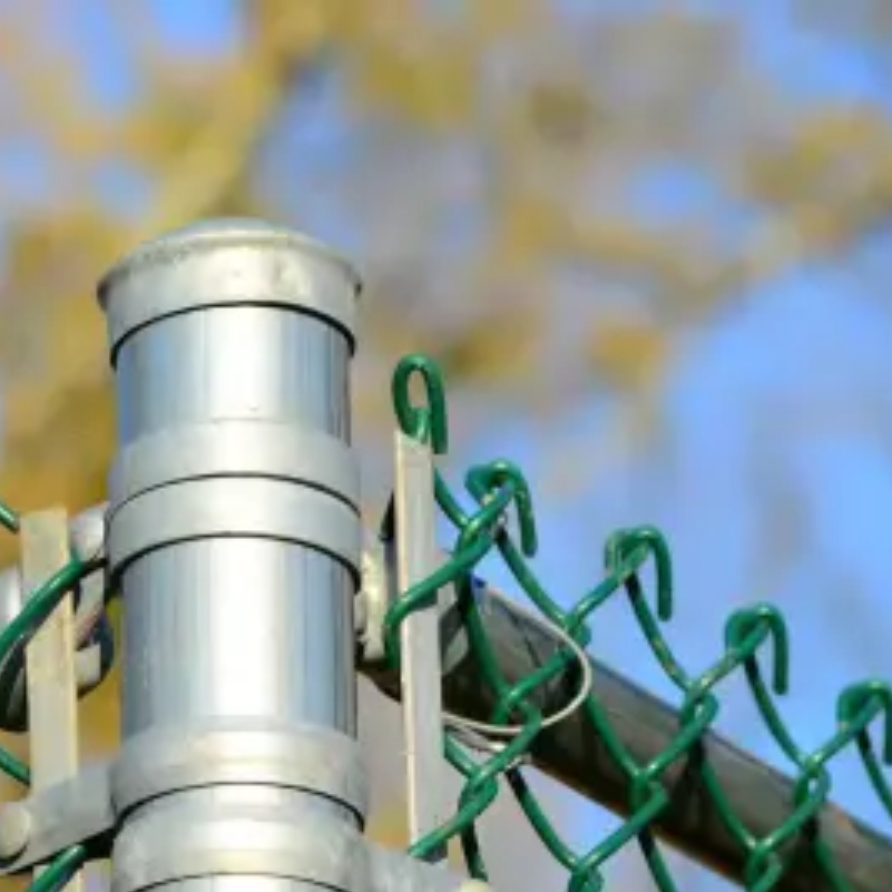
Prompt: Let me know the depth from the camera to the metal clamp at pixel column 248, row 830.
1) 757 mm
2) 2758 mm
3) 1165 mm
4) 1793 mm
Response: 3) 1165 mm

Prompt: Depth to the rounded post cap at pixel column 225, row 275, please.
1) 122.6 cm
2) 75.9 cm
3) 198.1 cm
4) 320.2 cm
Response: 1) 122.6 cm

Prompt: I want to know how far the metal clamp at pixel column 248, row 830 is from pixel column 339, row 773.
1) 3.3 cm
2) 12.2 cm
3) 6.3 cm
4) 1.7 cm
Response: 1) 3.3 cm

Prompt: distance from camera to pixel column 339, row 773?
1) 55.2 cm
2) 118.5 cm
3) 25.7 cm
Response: 2) 118.5 cm

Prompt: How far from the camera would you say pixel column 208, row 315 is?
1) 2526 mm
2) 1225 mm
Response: 2) 1225 mm

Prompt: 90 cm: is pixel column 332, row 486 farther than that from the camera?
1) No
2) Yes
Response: 2) Yes

